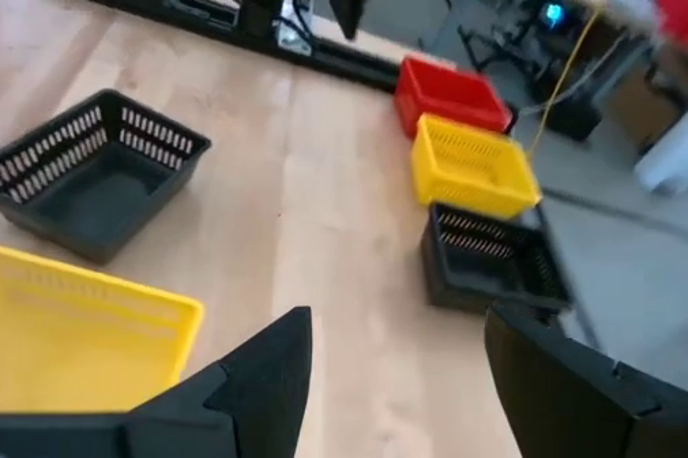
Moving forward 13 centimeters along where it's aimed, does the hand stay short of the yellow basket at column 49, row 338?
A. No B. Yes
B
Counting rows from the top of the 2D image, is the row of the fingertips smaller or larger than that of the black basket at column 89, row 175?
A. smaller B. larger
B
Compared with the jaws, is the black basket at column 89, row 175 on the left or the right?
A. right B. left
B
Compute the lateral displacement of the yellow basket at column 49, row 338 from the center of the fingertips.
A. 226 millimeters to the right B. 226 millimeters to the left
B
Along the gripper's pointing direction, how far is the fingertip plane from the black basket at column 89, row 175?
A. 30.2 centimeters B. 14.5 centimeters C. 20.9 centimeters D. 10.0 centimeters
A
